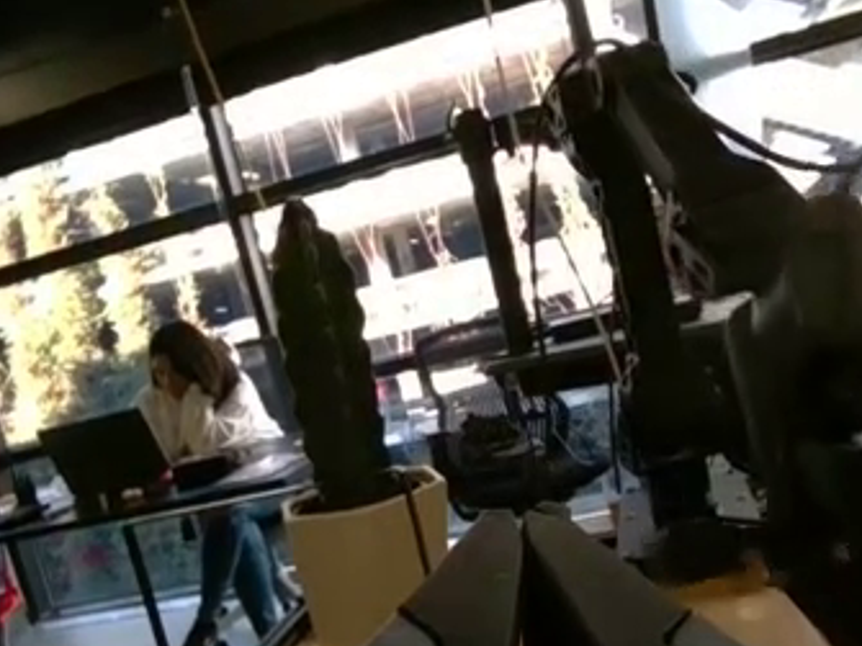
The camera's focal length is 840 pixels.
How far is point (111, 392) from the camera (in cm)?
355.1
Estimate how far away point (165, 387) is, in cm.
261.6
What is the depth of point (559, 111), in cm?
67.3
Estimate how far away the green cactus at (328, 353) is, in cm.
65.6
